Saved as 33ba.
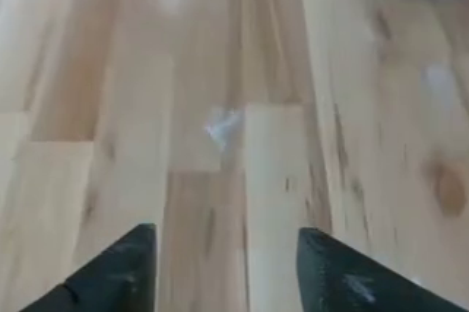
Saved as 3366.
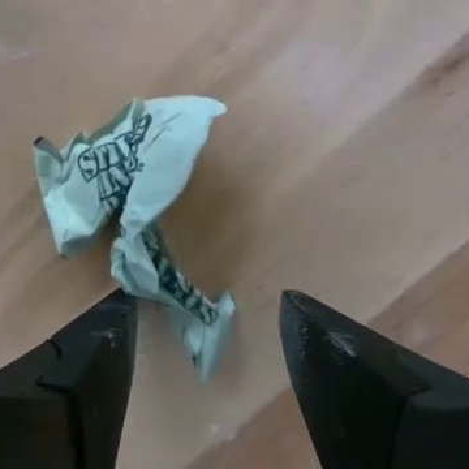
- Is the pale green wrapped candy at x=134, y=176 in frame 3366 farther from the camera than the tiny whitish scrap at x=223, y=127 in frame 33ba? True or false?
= False.
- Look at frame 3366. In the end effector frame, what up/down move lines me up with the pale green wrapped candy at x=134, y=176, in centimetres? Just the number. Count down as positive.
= -3.7
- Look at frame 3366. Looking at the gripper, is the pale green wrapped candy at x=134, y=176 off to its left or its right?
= left
